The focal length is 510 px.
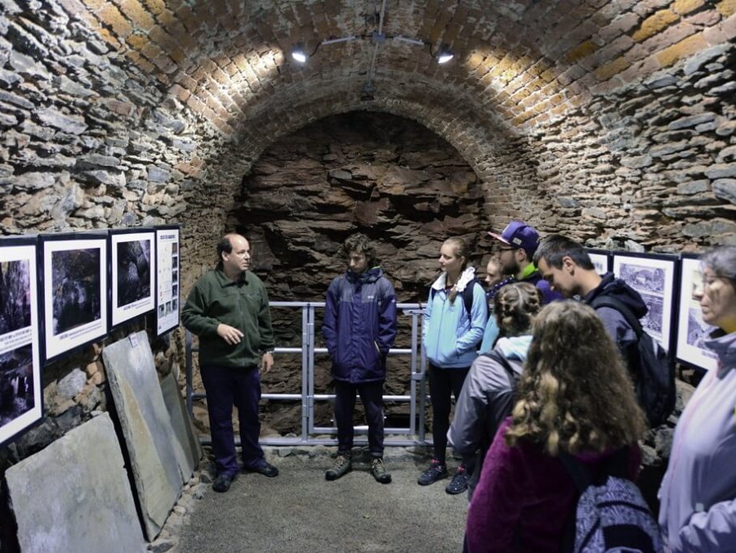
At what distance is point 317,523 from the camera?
135 inches

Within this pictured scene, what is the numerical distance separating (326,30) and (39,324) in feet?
10.5

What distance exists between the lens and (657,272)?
3.33m

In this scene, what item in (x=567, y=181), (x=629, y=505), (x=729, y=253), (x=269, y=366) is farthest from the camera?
(x=567, y=181)

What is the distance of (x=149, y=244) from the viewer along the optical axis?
3.73m

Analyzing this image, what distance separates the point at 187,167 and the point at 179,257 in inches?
35.9

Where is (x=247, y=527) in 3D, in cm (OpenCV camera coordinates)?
(-79, 163, 336)

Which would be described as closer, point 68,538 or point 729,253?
point 729,253

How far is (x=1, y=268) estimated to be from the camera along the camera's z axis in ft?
6.74

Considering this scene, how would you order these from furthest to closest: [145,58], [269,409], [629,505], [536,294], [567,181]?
[269,409]
[567,181]
[145,58]
[536,294]
[629,505]

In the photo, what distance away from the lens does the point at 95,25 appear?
8.50 feet

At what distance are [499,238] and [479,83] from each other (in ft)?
7.26

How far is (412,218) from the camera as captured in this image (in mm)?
7987

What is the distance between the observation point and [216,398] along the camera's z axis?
3768 mm

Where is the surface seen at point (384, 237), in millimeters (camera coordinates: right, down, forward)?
(255, -601, 7975)

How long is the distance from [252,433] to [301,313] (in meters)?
4.15

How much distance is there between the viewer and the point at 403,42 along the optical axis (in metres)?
4.70

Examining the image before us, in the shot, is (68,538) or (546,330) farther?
(68,538)

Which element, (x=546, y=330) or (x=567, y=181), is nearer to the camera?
(x=546, y=330)

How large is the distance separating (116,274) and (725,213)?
3717mm

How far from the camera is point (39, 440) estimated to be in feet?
8.24

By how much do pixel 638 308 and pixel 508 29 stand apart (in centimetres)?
258

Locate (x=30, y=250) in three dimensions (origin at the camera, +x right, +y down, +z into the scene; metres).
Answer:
(-1.48, -0.11, 2.27)
